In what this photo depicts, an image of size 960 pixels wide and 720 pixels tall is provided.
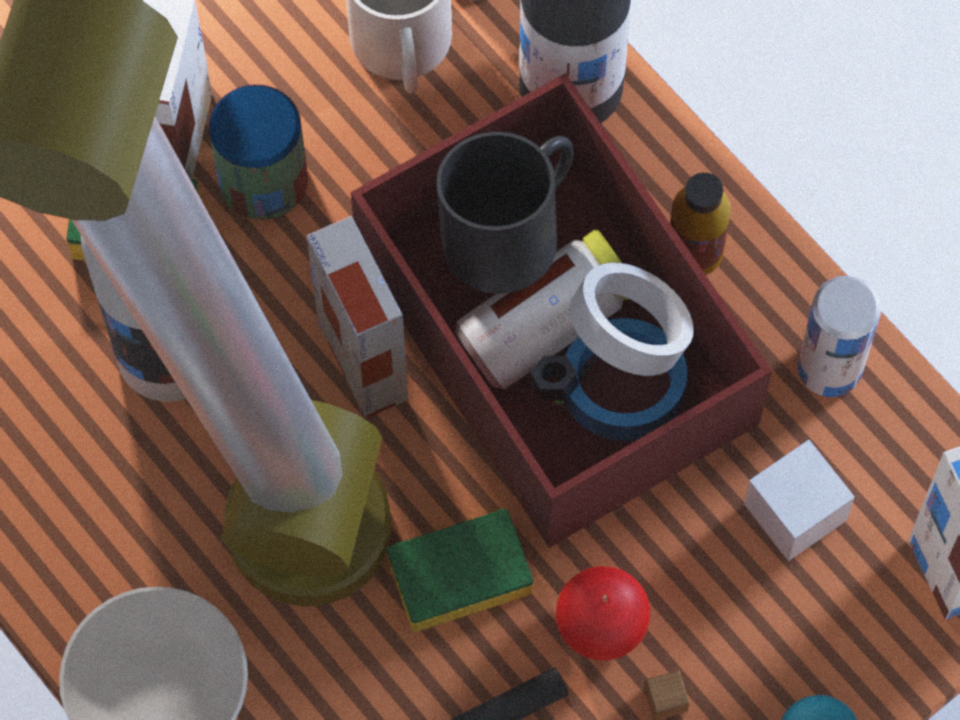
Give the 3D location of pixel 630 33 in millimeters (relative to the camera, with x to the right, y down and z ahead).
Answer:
(167, -363, 3451)

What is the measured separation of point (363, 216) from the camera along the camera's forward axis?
2.451m

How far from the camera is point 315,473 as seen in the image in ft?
7.500

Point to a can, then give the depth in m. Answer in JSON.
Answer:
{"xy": [838, 336], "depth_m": 2.390}

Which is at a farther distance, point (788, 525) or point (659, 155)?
point (659, 155)

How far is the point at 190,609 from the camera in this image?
242.2 cm

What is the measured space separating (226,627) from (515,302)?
0.342 metres

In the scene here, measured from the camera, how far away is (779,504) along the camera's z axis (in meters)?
2.417

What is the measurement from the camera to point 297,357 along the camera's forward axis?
2.526 m

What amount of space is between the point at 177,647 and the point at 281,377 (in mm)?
362

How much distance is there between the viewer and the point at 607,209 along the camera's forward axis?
8.397ft

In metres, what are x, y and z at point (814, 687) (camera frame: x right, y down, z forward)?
(0.261, 0.256, 2.423)

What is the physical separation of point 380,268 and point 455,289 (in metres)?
0.076

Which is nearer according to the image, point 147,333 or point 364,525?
point 147,333

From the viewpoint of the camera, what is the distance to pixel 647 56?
11.286 feet

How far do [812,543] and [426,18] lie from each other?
0.528 meters

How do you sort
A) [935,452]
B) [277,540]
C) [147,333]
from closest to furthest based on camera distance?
[147,333]
[277,540]
[935,452]

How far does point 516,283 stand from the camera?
96.14 inches

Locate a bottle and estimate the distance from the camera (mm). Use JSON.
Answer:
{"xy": [702, 219], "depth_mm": 2460}
